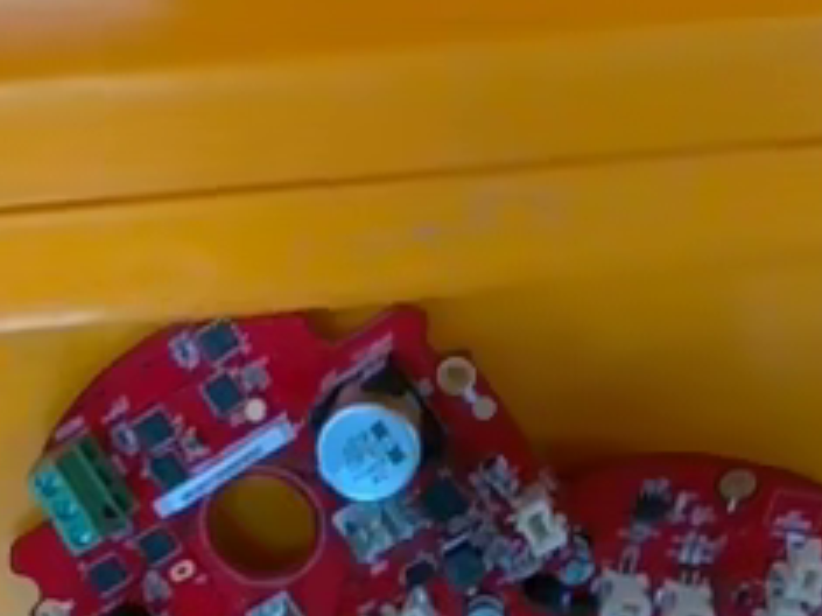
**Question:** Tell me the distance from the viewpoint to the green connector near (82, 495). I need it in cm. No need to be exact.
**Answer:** roughly 22 centimeters

